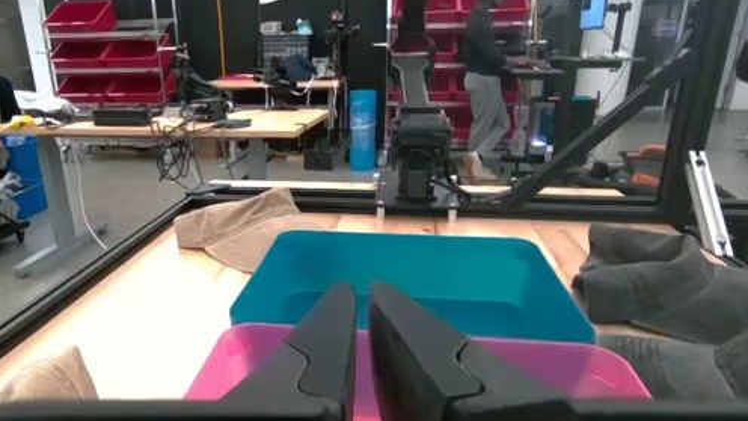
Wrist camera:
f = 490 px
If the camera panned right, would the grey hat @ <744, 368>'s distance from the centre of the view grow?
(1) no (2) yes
1
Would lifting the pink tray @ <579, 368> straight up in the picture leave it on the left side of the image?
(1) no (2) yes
1
